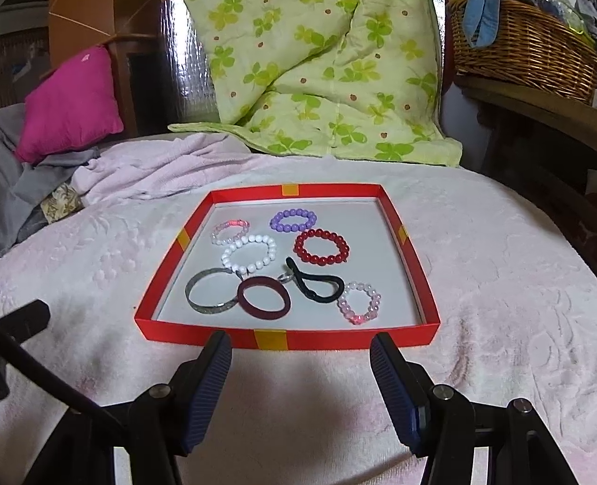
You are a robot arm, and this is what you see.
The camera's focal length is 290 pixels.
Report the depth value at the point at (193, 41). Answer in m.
0.824
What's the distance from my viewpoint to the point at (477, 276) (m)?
0.296
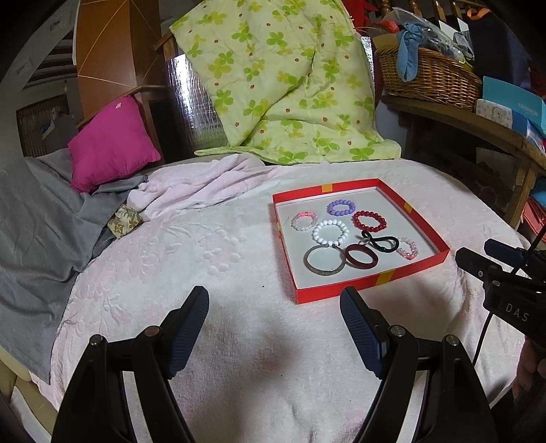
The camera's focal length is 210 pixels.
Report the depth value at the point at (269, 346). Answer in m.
0.224
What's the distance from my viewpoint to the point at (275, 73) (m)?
0.696
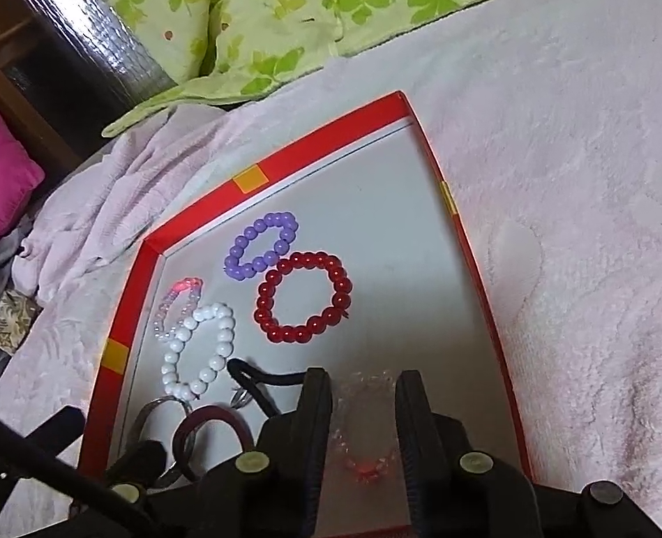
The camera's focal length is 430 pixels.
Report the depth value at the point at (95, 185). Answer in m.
0.533
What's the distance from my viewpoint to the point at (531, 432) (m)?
0.144
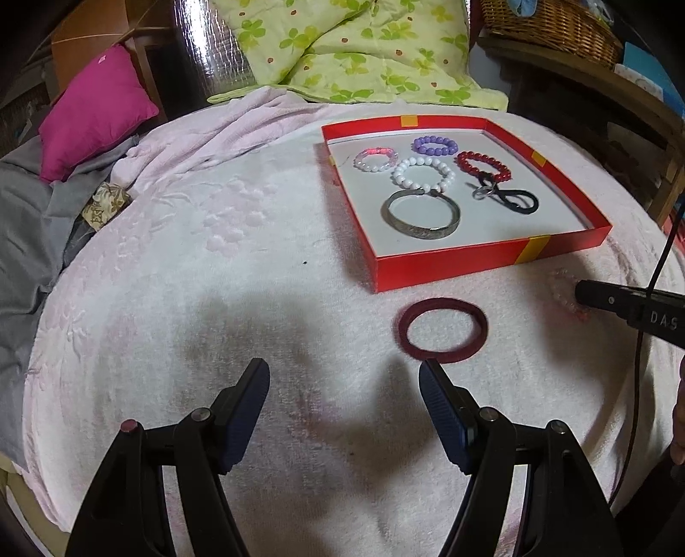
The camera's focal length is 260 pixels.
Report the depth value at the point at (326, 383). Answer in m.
0.140
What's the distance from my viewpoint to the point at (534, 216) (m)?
0.197
